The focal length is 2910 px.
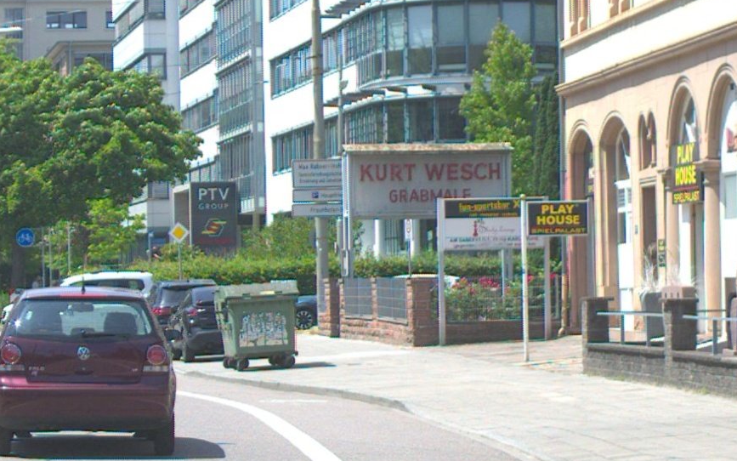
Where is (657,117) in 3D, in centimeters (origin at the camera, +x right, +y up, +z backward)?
(508, 197, -5164)

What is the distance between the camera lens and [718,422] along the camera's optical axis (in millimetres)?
28272

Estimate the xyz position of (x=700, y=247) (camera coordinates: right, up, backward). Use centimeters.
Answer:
(552, -30, -4878)

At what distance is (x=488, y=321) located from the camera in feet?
190

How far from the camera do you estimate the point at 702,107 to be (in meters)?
48.4

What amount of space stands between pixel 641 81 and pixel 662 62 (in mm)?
2719

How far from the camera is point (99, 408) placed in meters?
24.0

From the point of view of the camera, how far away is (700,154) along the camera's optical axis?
48747mm

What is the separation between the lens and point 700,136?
160ft

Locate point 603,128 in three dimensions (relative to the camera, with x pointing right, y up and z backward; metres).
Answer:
(4.54, 1.95, -56.86)

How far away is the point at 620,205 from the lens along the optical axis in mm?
57876

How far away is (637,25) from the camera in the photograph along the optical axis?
53.0 metres

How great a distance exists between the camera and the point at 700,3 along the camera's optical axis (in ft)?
158
